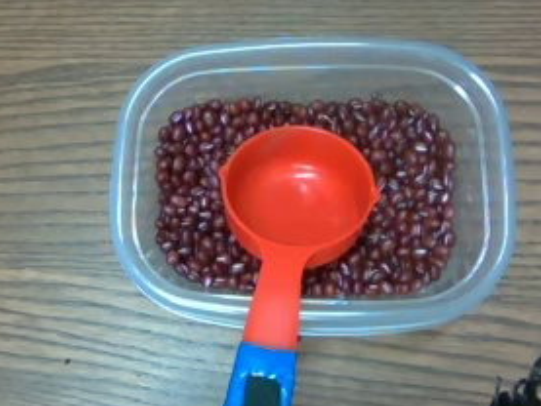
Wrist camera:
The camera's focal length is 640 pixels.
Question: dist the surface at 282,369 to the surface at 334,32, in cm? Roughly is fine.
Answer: 20 cm

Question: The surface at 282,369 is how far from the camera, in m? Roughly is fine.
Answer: 0.23 m

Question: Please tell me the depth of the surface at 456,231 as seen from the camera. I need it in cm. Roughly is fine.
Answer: 30 cm

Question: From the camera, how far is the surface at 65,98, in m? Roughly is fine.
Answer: 0.35 m

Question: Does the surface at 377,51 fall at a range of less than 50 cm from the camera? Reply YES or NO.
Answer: YES

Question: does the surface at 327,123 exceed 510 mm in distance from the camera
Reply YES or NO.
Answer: NO

